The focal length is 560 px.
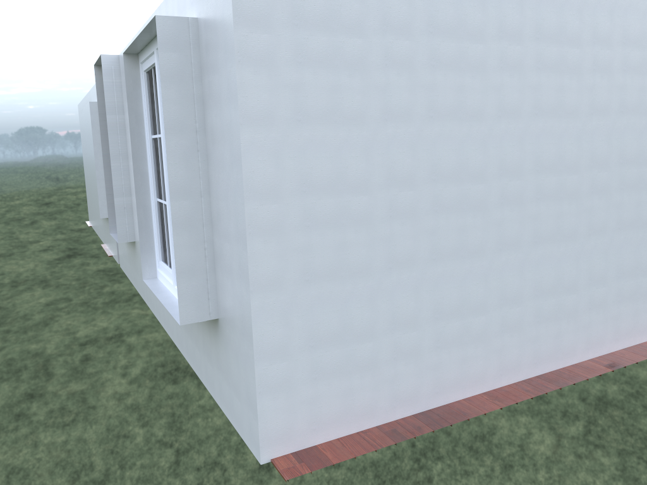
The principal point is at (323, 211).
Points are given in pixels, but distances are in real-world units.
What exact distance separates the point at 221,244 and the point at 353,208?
34.8 inches

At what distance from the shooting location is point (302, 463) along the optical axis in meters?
3.26

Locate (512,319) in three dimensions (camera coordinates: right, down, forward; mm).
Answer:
(1387, 792, 4102)

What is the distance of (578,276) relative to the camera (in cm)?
438

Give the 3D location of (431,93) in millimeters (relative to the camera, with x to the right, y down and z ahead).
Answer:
(691, -753, 3586)

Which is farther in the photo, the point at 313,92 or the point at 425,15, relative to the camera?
the point at 425,15

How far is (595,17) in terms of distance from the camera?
4.20m

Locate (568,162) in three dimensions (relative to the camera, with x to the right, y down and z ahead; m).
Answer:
(1.84, -0.37, 4.21)

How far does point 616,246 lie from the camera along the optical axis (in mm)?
4562

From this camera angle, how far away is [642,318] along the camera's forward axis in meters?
4.80

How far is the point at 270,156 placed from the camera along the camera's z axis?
10.3 feet

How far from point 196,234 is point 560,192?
2.69 m

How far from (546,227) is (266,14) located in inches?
101

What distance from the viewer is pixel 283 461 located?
3284 millimetres

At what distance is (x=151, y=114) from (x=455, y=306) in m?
2.99

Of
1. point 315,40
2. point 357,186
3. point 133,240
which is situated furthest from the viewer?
point 133,240

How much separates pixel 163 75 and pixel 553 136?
109 inches

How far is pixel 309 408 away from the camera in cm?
340

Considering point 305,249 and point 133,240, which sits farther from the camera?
point 133,240

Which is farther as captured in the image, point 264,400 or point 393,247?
point 393,247

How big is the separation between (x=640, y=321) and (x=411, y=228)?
2589 mm

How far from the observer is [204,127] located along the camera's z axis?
3.65 m

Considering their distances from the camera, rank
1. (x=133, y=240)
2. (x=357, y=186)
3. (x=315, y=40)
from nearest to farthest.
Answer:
(x=315, y=40)
(x=357, y=186)
(x=133, y=240)
